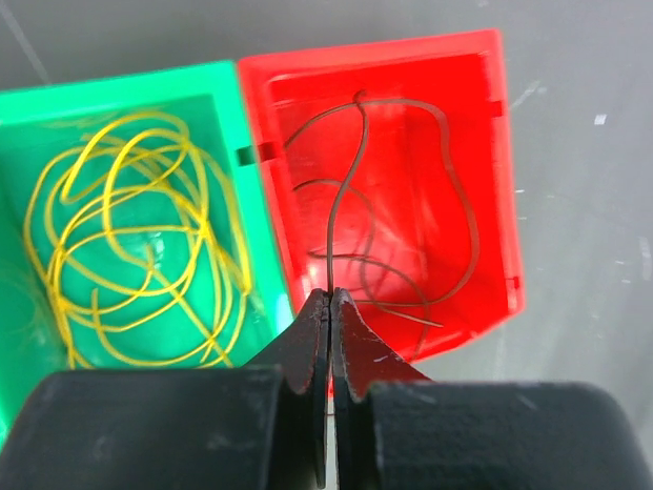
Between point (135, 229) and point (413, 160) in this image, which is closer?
point (135, 229)

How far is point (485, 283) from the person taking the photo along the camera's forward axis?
0.236 metres

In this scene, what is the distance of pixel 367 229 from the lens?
0.871 feet

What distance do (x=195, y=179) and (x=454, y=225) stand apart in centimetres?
15.2

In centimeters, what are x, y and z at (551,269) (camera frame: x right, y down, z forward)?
(18.0, 2.0, 32.6)

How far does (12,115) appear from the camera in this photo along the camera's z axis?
13.4cm

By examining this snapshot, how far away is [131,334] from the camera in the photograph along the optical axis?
0.230 metres

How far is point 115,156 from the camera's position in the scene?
0.210 m

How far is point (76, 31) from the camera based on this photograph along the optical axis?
20.0 cm

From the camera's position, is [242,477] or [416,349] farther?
[416,349]

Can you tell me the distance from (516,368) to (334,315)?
0.278 m

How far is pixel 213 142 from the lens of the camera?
21.5cm

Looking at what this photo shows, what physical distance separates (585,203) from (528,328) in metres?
0.110

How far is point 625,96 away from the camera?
32.0 centimetres

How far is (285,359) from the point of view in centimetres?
8.4

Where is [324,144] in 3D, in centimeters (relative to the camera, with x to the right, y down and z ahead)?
(-0.1, -6.0, 24.6)

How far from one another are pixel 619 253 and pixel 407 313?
217 mm

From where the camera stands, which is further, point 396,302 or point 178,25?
point 396,302

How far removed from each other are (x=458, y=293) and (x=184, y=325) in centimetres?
16.8

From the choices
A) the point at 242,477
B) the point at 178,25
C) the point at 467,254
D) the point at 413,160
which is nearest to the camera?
the point at 242,477

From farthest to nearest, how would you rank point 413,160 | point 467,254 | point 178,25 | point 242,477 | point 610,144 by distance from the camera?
point 610,144, point 413,160, point 467,254, point 178,25, point 242,477

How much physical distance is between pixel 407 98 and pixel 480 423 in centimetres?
23.9

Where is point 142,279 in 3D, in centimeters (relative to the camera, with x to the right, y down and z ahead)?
(-10.2, 1.9, 22.7)
